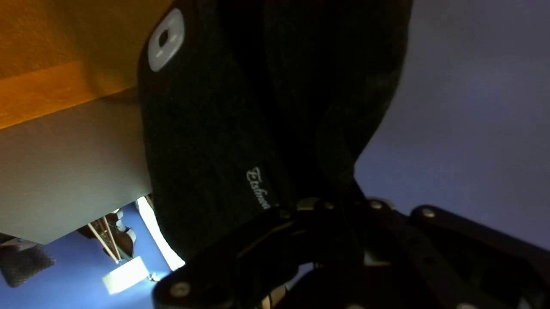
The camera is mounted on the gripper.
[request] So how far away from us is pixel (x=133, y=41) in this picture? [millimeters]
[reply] It's 248 mm away.
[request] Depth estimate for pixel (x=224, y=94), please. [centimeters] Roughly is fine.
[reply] Roughly 16 cm.
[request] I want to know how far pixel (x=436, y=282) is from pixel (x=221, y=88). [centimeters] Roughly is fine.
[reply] Around 12 cm, point to point.
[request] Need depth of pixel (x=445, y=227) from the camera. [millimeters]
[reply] Estimated at 111 mm.
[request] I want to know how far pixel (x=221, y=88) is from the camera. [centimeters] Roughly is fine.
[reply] Estimated at 16 cm.
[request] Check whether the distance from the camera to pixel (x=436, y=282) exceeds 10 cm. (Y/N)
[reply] N.
